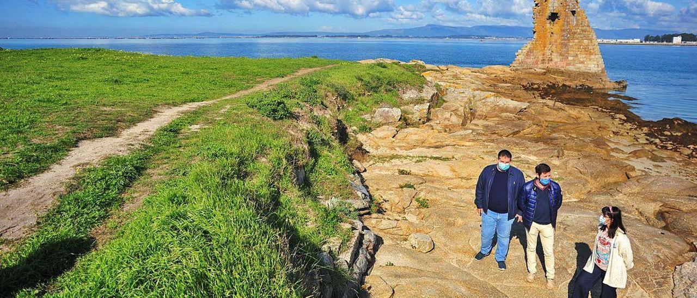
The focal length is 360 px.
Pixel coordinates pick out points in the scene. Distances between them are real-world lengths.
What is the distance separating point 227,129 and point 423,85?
20566mm

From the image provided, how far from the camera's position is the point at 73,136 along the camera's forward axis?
918 cm

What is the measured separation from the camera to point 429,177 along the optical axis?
1355cm

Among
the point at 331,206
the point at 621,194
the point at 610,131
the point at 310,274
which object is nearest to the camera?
the point at 310,274

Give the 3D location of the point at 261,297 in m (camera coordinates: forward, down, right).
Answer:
(4.24, 1.73, -1.02)

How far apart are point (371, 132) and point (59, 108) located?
42.6 feet

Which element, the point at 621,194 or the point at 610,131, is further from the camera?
the point at 610,131

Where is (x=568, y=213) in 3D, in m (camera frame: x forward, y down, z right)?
(10.77, 1.91, 6.50)

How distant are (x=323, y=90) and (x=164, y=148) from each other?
40.8ft

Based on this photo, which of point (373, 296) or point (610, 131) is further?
point (610, 131)

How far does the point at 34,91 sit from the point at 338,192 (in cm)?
1272

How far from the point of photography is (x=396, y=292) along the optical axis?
6.83 meters

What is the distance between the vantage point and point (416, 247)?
9070 millimetres

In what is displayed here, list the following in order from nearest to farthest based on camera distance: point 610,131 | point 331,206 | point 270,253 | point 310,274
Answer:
1. point 270,253
2. point 310,274
3. point 331,206
4. point 610,131

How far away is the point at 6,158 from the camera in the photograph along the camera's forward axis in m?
7.29

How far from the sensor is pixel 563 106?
2758cm

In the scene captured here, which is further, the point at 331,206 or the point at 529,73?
the point at 529,73

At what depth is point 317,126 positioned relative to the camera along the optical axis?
598 inches

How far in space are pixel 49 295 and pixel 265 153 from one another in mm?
5932

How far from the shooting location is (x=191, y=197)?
6305mm

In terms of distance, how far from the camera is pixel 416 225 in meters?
10.4

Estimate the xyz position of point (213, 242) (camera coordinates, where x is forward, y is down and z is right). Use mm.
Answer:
(4781, 1233, -1770)

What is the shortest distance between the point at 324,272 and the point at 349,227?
76.2 inches
